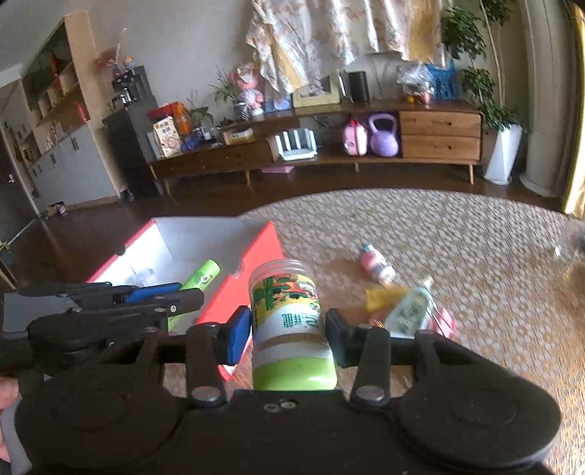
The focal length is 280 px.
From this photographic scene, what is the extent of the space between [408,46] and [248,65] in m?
1.08

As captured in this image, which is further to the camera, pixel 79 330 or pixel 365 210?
pixel 365 210

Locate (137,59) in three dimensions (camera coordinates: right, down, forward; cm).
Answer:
(-141.5, -166.0, 189.5)

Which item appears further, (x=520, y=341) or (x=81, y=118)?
(x=81, y=118)

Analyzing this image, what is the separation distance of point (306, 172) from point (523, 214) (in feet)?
5.54

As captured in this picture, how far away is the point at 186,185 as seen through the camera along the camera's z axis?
2.40 m

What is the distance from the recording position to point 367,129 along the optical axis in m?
1.60

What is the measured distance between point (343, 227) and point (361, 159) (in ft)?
4.12

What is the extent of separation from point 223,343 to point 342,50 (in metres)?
1.80

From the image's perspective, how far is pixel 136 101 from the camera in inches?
78.16

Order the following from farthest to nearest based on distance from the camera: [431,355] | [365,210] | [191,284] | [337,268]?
[365,210], [337,268], [191,284], [431,355]

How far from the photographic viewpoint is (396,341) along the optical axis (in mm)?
85

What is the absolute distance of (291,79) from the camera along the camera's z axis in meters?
1.66

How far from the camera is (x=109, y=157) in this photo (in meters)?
2.38

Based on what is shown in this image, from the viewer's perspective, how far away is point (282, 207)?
0.65 m

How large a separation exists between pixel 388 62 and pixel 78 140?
3.05 meters

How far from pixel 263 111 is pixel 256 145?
332mm

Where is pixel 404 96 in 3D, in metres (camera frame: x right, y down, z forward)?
(0.742, -0.943, 1.588)

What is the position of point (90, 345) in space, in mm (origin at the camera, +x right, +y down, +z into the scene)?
(-101, 53, 104)

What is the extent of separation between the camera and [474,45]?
1041 mm

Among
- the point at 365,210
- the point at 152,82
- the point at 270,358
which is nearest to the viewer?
the point at 270,358

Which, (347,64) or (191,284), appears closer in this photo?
(191,284)

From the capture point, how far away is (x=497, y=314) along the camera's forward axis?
0.30 metres
